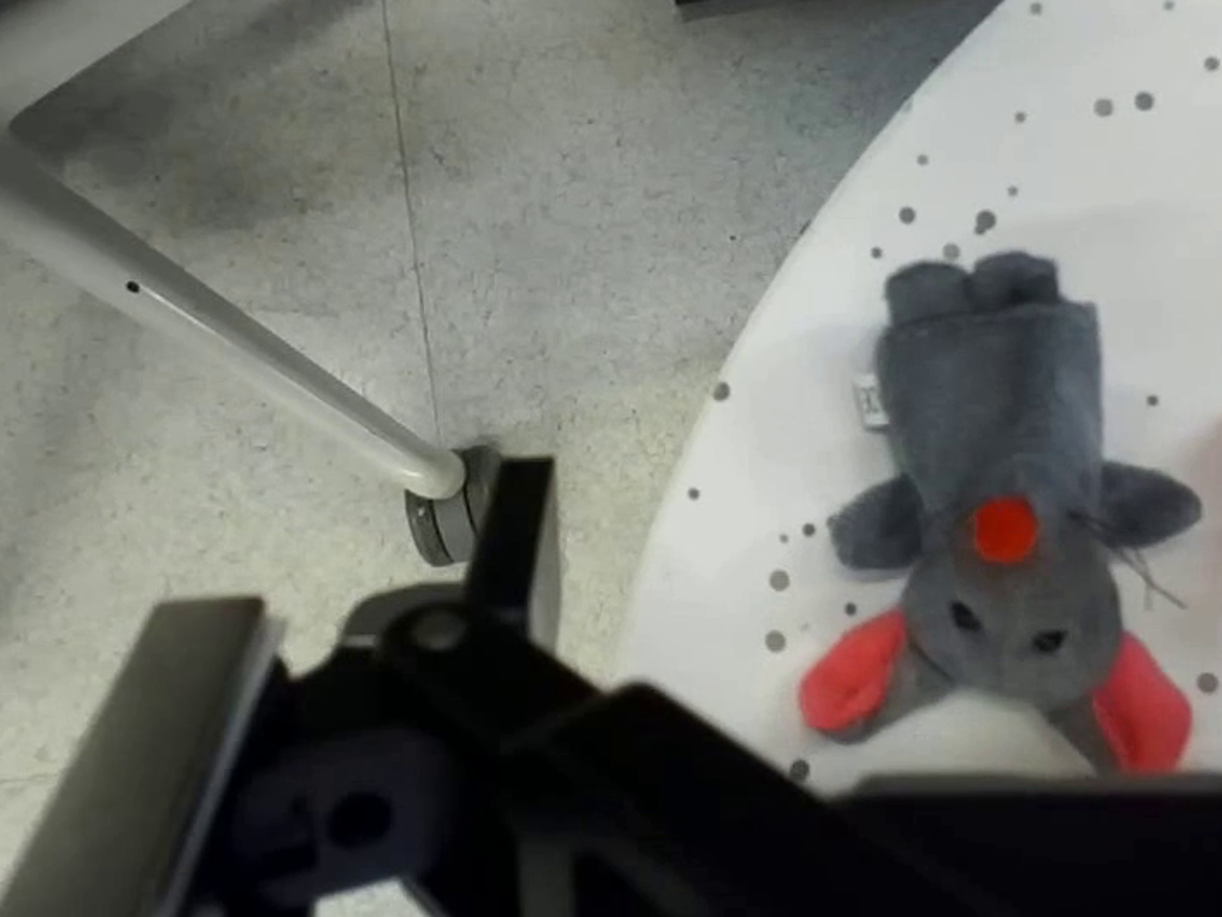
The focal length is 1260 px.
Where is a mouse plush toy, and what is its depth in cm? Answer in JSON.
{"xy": [1003, 516], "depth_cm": 14.8}
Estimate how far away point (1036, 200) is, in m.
0.20
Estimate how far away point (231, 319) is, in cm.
63.8
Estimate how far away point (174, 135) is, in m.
0.78
